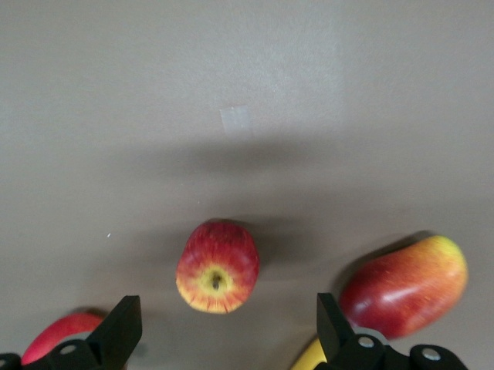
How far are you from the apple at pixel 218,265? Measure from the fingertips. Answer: I estimate 6.4 centimetres.
